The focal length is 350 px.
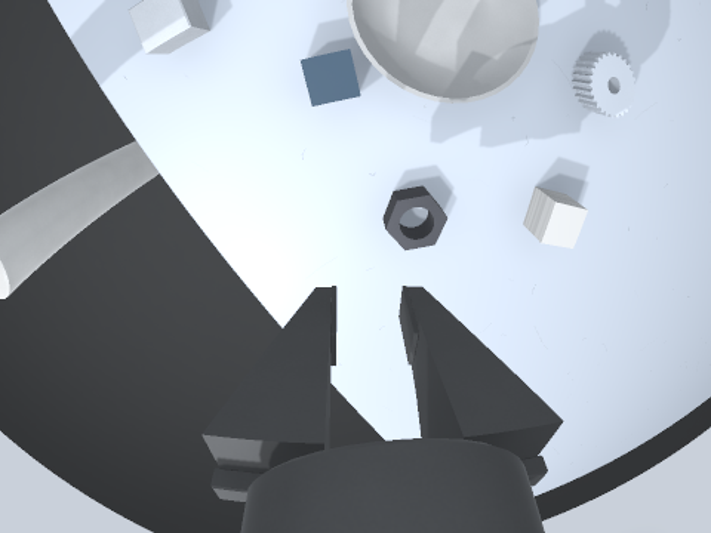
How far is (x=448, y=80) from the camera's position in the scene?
195mm

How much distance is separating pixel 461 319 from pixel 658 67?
29.6cm

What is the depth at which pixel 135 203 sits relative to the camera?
92.6 cm

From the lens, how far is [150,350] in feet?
4.107

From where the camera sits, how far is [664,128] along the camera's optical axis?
214 millimetres

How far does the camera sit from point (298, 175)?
239 mm

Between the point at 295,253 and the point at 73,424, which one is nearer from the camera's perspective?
the point at 295,253

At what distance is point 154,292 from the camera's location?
1.100 meters

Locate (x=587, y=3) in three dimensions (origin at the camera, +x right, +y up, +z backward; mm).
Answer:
(175, 191, -169)

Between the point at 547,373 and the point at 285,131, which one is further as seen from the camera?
the point at 547,373

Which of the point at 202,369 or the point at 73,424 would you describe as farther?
the point at 73,424

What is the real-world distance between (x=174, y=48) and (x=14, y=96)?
3.978 ft

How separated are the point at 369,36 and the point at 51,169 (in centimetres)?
123.0

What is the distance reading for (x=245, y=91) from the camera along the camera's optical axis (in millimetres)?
206

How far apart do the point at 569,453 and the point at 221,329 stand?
44.08 inches

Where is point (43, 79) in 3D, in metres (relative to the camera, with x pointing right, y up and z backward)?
(-0.958, 0.593, -0.675)

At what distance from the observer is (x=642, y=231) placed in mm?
267
